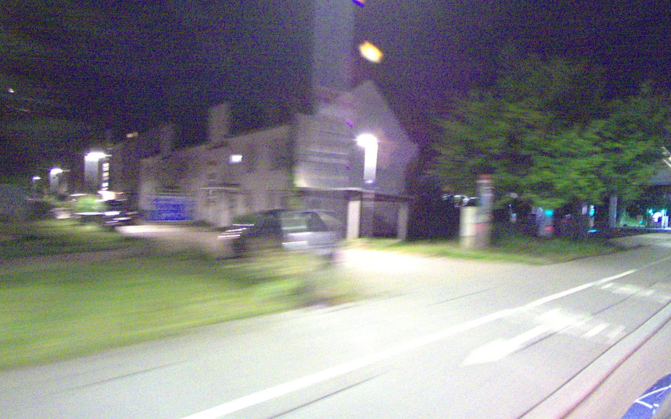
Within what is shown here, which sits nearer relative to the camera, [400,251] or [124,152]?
[400,251]

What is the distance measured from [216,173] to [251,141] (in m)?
4.47

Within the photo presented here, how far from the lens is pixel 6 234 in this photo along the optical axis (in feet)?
54.9

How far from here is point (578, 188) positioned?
1220 cm

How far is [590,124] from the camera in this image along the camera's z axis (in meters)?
12.9

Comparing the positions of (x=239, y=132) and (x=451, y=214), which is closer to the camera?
(x=239, y=132)

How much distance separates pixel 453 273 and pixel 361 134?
15767mm

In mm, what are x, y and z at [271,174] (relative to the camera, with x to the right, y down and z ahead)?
(-3616, -1903, 21760)

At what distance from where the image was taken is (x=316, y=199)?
67.8 feet

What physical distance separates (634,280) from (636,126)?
6.97 m

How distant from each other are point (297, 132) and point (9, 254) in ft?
40.7

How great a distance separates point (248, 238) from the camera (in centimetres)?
967

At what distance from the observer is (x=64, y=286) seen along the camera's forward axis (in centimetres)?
565

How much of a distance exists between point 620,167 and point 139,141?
49032 mm

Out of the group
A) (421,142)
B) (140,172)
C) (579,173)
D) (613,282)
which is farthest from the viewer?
(140,172)

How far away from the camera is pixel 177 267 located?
26.0 feet

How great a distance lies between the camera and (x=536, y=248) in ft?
42.2

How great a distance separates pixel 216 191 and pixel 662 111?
76.4 ft

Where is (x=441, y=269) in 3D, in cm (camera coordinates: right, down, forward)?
(238, 131, 849)

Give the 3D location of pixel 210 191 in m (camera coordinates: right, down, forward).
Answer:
(-9.12, -1.28, 27.91)

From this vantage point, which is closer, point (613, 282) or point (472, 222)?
point (613, 282)

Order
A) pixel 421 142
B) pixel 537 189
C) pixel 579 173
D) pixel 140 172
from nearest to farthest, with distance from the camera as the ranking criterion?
pixel 579 173, pixel 537 189, pixel 421 142, pixel 140 172

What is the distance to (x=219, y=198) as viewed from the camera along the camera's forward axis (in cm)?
2574
